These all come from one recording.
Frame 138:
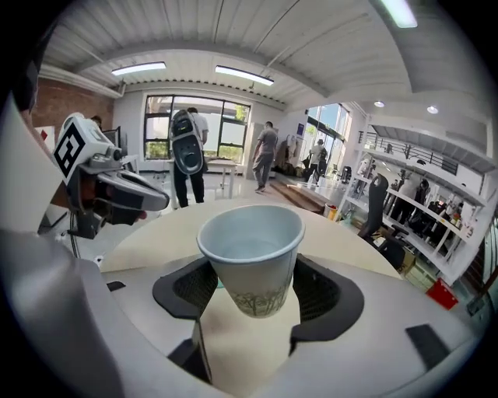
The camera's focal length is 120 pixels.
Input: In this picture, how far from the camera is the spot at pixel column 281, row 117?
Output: 3.78m
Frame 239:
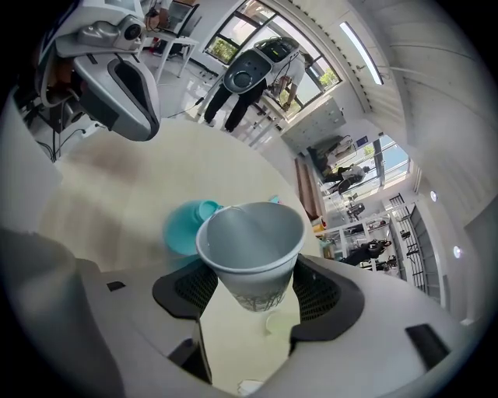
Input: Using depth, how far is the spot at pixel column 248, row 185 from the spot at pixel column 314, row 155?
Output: 4.37m
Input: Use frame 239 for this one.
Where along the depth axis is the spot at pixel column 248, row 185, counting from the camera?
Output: 0.37m
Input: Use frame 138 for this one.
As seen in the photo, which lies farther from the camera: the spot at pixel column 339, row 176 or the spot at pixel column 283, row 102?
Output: the spot at pixel column 339, row 176
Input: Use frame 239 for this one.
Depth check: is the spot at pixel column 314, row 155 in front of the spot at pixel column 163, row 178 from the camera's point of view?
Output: no
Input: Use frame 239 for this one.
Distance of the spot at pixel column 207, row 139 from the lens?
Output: 0.32m
